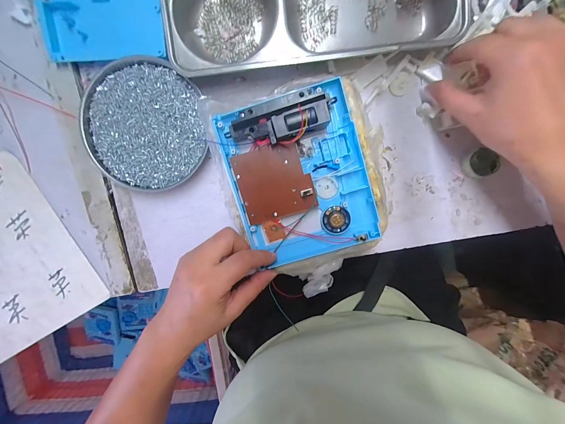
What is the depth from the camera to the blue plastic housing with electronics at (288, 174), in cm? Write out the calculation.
Opposite edges: (283, 94), (335, 258)
Actual size across the view ~ 17.0 cm
Apparent size = sqrt((335 - 283)**2 + (258 - 94)**2) = 172 px
Focal length ~ 260 px
Distance from the camera = focal length * actual size / apparent size = 260 * 17.0 / 172 = 25.7 cm
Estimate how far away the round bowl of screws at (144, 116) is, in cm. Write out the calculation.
Opposite edges: (143, 56), (143, 190)
Actual size across the view ~ 14.6 cm
Apparent size = 190 - 56 = 134 px
Distance from the camera = focal length * actual size / apparent size = 260 * 14.6 / 134 = 28.3 cm
